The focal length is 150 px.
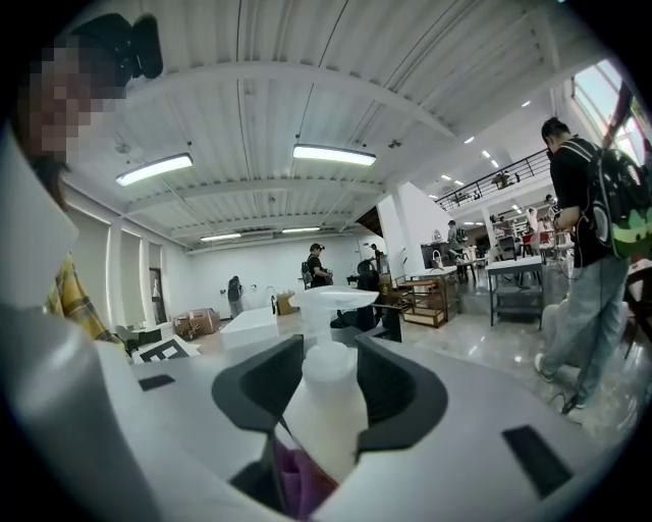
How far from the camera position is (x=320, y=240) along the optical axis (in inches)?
207.92

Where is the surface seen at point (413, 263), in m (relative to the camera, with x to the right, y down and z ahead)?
(1.655, 0.026, 2.848)

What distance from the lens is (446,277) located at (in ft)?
6.929

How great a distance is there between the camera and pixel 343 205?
14.136ft

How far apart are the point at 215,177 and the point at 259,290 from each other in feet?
11.672

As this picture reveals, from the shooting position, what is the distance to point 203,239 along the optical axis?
374.8cm

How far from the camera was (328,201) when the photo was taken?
3.913 m

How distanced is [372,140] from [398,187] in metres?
1.279

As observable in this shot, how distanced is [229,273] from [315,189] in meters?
3.788

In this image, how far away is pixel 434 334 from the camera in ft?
5.517

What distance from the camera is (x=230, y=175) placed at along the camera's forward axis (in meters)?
2.154

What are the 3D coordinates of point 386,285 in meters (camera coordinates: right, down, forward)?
(1.536, 0.645, 4.011)

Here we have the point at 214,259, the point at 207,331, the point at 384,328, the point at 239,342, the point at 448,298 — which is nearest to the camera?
the point at 384,328

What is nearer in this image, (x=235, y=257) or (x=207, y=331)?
(x=207, y=331)

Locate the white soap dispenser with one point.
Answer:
[327, 414]

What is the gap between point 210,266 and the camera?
4.236 meters

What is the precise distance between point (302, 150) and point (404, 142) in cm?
172.4
